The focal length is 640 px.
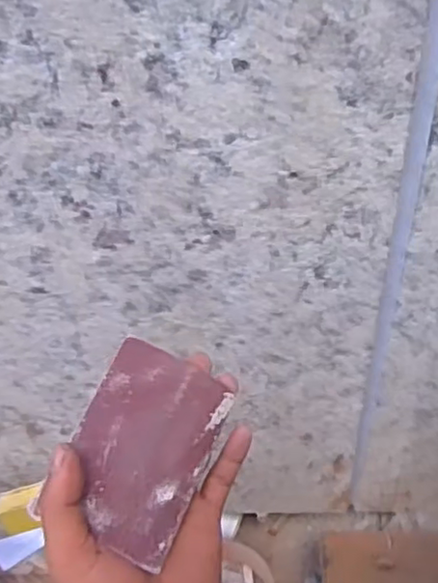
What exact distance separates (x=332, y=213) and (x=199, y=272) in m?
0.12

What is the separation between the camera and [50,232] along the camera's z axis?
485 mm

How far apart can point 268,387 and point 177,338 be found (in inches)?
4.35

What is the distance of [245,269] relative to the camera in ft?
1.64

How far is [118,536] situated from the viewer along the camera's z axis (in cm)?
33.0

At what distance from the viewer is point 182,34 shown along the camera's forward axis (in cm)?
37.4

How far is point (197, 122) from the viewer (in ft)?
1.35

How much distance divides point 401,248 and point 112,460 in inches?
10.29

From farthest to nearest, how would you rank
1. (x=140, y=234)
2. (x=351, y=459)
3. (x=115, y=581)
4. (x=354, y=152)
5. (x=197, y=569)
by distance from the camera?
(x=351, y=459)
(x=140, y=234)
(x=354, y=152)
(x=197, y=569)
(x=115, y=581)

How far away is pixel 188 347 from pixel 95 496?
9.58 inches

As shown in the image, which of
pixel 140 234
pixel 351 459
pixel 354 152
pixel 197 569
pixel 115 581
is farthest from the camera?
pixel 351 459

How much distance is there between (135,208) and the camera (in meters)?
0.46

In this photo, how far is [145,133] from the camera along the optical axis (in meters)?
0.42

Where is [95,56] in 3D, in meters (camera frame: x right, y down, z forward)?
(-0.066, -0.126, 0.388)

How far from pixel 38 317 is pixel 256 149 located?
0.25 m

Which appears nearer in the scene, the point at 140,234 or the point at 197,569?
the point at 197,569

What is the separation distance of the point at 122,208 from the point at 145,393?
14.7 cm

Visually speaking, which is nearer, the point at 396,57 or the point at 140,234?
the point at 396,57

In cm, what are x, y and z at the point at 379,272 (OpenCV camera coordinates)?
(12.5, -1.2, 49.4)

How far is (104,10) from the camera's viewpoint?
1.210ft

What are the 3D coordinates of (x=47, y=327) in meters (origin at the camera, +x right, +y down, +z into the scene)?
(-0.145, 0.035, 0.567)

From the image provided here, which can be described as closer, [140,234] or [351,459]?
[140,234]

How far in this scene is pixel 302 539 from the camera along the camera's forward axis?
35.36 inches
